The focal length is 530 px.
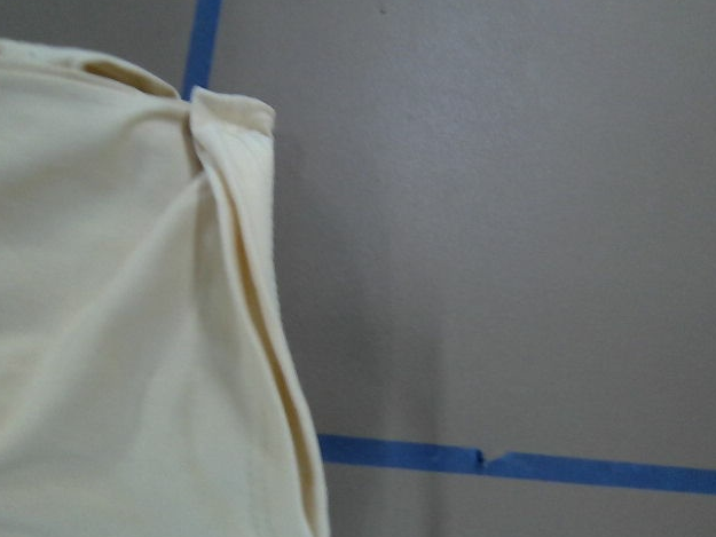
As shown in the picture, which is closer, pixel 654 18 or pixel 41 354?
pixel 41 354

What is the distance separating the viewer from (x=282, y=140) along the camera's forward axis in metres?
0.217

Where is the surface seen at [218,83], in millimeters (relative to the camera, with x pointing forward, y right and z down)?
(217, -57, -76)

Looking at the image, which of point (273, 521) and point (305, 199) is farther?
point (305, 199)

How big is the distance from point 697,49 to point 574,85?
0.239 ft

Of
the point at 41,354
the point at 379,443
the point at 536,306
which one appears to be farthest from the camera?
the point at 536,306

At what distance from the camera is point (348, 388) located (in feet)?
0.669

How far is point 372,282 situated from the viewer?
0.213 meters

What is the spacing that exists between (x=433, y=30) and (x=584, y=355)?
0.514 ft

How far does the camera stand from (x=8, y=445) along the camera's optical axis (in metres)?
0.166

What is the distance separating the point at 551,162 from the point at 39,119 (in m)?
0.204

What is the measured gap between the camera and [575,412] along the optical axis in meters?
0.217

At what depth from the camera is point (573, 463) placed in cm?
21.3

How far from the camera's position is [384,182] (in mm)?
221

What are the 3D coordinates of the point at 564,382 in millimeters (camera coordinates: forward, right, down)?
(218, 85, 47)

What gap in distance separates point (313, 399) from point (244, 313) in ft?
0.146

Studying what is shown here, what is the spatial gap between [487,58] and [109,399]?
0.208 metres

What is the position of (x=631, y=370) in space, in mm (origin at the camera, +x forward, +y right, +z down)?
(224, 116, 43)

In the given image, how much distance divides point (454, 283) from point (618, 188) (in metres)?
0.091

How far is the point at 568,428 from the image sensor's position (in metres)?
0.215

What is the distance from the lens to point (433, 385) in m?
0.209

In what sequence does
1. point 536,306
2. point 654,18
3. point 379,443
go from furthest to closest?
1. point 654,18
2. point 536,306
3. point 379,443
